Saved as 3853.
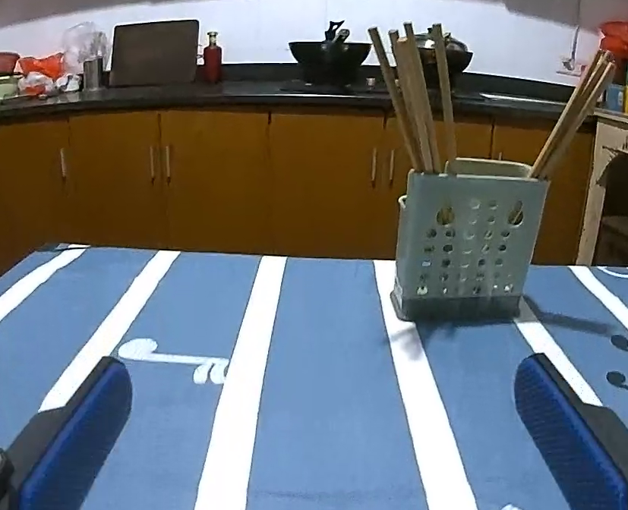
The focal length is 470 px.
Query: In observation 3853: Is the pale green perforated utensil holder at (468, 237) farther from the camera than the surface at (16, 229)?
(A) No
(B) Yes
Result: A
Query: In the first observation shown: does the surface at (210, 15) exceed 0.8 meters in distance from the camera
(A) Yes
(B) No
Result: A
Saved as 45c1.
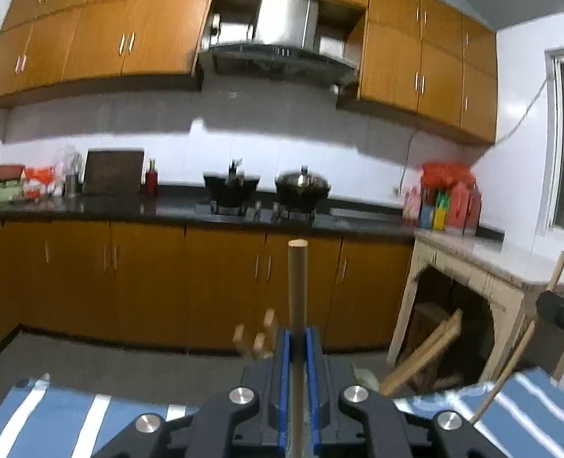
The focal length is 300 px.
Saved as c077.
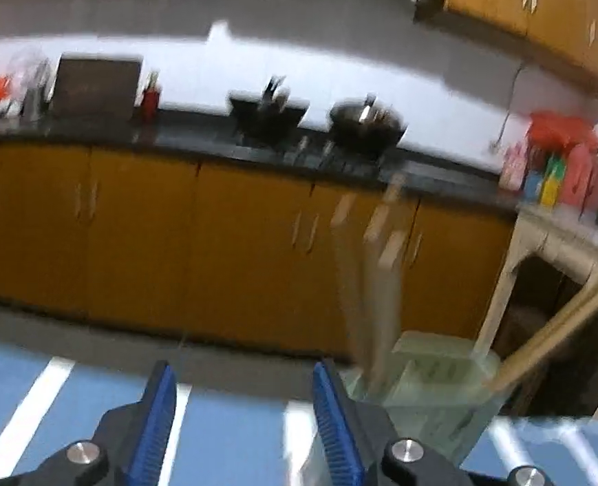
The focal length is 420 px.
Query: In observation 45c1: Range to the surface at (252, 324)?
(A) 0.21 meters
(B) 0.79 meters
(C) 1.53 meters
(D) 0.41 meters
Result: C
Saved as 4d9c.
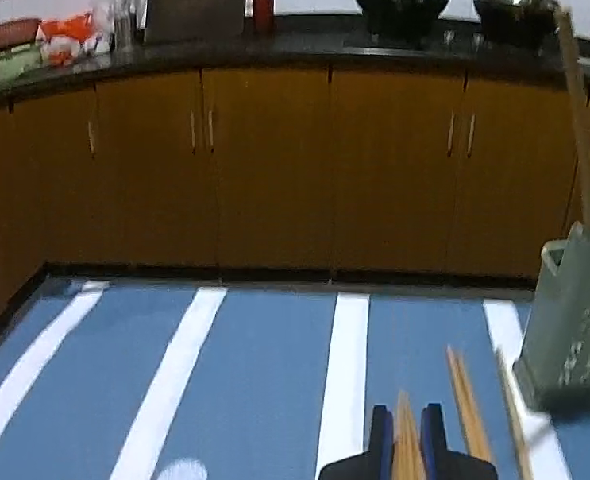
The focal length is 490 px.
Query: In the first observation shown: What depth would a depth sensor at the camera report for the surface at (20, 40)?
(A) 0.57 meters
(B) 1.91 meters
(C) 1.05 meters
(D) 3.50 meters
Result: B
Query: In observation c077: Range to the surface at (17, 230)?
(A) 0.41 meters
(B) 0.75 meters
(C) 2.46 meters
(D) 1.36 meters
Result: D
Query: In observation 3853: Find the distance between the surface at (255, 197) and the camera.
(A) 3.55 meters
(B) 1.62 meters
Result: B
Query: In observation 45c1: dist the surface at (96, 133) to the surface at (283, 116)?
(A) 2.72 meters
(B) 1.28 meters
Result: B
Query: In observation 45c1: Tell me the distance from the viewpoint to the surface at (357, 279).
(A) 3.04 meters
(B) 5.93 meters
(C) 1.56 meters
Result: C
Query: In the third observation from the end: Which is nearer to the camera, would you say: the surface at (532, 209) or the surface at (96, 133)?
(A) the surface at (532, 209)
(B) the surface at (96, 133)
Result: A
